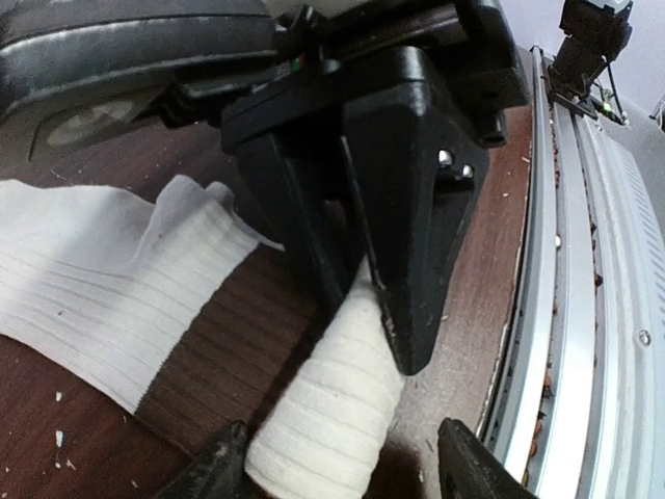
Of the surface at column 260, row 140 and the surface at column 92, row 242, the one in front from the camera's view is the surface at column 260, row 140.
The estimated depth of the surface at column 388, row 252 from the camera is 85 mm.
From the lens, the surface at column 138, row 300 is about 115 mm away.
